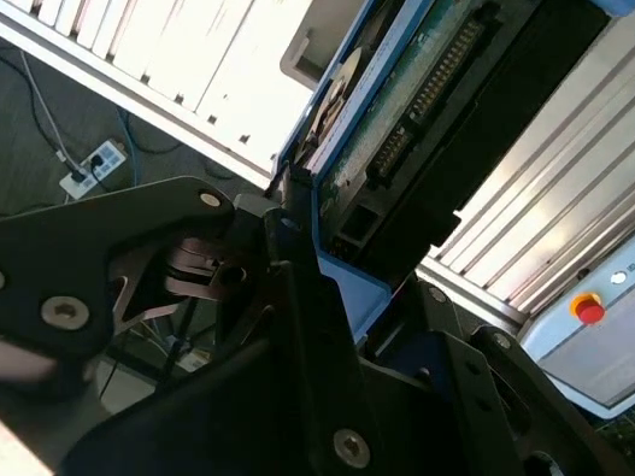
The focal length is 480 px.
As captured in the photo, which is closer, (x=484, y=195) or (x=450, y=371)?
(x=450, y=371)

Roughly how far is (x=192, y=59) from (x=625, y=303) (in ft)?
1.906

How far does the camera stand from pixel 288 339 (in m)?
0.083

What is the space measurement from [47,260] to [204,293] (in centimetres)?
4.2

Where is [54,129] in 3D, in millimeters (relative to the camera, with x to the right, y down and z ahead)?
(-782, -323, 1397)

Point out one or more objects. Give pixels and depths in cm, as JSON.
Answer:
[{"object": "disk", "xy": [405, 116], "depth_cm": 11.9}]

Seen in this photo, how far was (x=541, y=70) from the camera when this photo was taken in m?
0.108

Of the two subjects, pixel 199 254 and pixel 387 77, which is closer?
pixel 199 254

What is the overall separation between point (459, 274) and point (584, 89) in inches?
9.90

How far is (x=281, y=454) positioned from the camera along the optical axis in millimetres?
67

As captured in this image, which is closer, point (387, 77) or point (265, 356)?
point (265, 356)

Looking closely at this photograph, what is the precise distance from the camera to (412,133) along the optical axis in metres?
0.119

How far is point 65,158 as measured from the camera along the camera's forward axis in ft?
4.674

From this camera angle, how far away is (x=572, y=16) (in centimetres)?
10.3

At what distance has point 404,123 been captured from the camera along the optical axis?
0.392ft

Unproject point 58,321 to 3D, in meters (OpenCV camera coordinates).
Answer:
(-0.037, 0.012, 0.067)

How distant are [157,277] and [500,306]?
1.991 ft

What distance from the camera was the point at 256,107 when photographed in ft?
1.689
